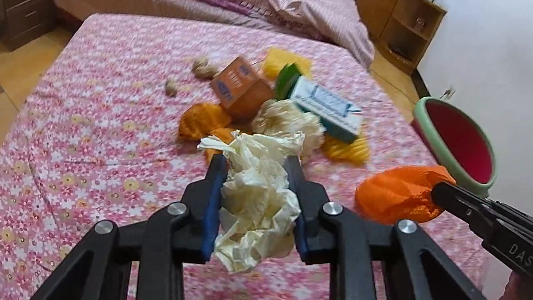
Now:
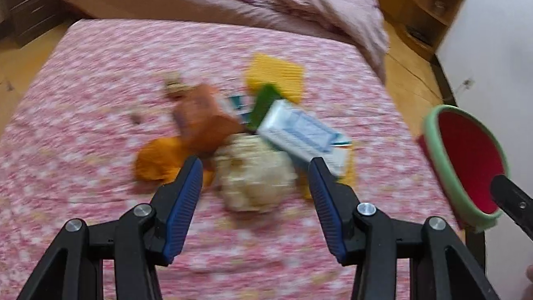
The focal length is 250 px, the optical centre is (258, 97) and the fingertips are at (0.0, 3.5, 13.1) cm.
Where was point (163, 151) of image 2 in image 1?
[208, 113]
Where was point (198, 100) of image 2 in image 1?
[236, 70]
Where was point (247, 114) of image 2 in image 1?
[274, 89]
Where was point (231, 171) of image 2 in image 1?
[270, 128]
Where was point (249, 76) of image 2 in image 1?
[267, 64]
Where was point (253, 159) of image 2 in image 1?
[289, 116]
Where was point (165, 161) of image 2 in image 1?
[208, 122]
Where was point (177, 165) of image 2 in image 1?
[219, 127]
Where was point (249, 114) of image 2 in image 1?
[273, 90]
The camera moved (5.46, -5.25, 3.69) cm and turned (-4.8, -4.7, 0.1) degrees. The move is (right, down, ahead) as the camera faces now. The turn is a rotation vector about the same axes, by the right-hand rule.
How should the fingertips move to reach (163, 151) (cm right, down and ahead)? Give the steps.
In image 1: (208, 113)
Lens distortion: too large to triangulate
Depth: about 20.6 cm
Right of the camera: about -8.4 cm
Down from the camera: about 4.7 cm
From the fingertips = (right, down, depth) - fingertips = (-8.4, 4.7, 20.6) - (0.0, 3.5, 13.1) = (-8.4, 1.2, 7.5) cm
If I closed now, would that point be between the fingertips? no
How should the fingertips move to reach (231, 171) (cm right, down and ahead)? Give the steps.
In image 1: (270, 128)
Lens distortion: small
Corrected for the turn = (270, 128) rotated by (4.8, 4.7, -0.1) degrees = (291, 107)
Disparity in y = 107 - 171 = -64 px
Pixels from centre = 107 - 97 = 10 px
Depth = (focal length * move down - pixels from centre * move ahead) / disparity = (250 * (-5.25) - 10 * 3.69) / (-64) = (-1312.5 - 36.9) / (-64) = -1349.4 / (-64) = 21.1 cm
Right of the camera: about -2.4 cm
Down from the camera: about 6.4 cm
From the fingertips = (right, down, depth) - fingertips = (-2.4, 6.4, 21.1) - (0.0, 3.5, 13.1) = (-2.4, 2.9, 8.0) cm
If I closed now, would that point be between the fingertips? no
